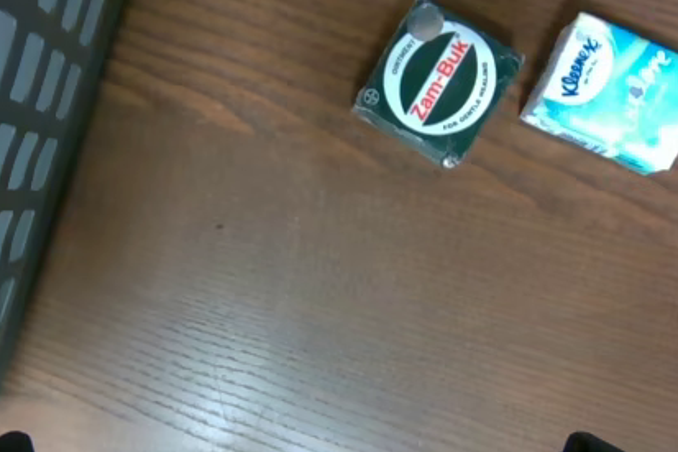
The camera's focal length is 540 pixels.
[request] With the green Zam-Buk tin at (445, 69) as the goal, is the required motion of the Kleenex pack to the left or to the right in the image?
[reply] left
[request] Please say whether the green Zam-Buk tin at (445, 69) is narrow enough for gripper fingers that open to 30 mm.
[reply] Nope
